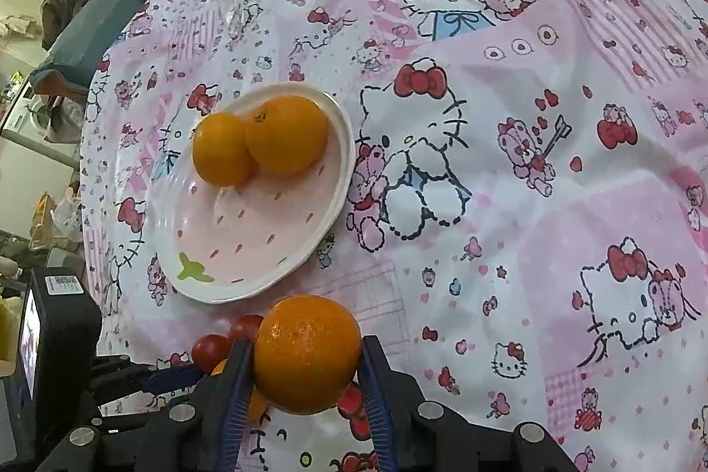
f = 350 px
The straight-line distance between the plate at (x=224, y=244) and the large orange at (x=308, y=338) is 201 millimetres.
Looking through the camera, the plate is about 289 millimetres away.
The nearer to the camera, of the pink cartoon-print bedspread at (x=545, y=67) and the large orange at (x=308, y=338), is the large orange.
